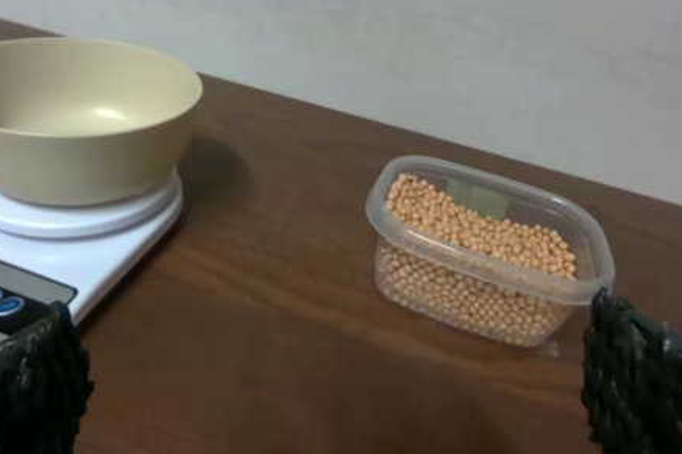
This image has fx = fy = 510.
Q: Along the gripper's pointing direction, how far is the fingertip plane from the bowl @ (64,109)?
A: 0.311 meters
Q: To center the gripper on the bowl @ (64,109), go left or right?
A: Left
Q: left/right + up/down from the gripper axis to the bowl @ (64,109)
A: Left 0.208 meters, down 0.047 meters
